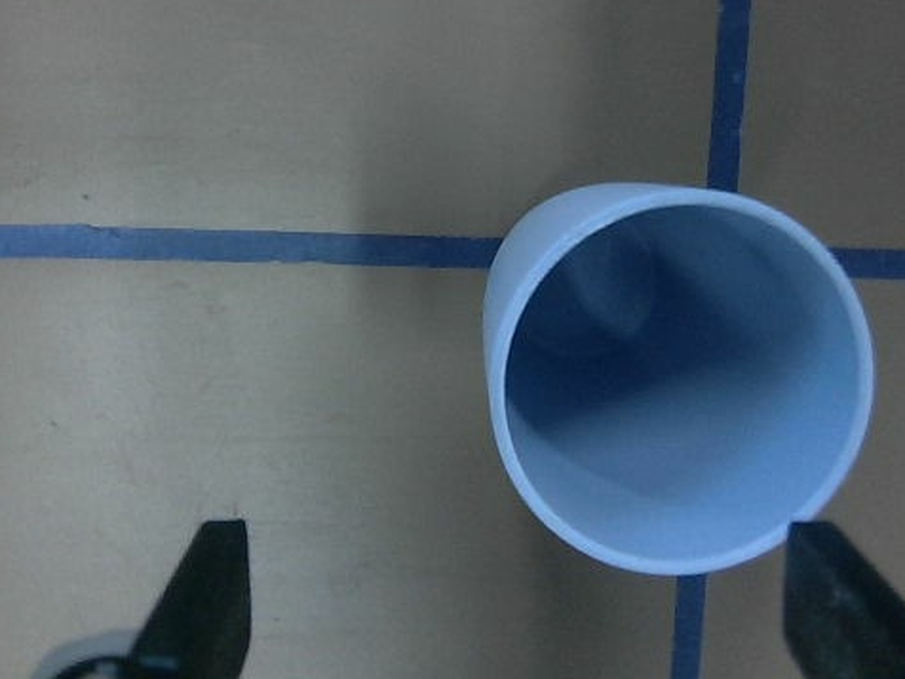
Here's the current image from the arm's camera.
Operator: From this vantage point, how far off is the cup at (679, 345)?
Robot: Close to 26.3 cm.
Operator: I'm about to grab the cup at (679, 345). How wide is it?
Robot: roughly 8.1 cm
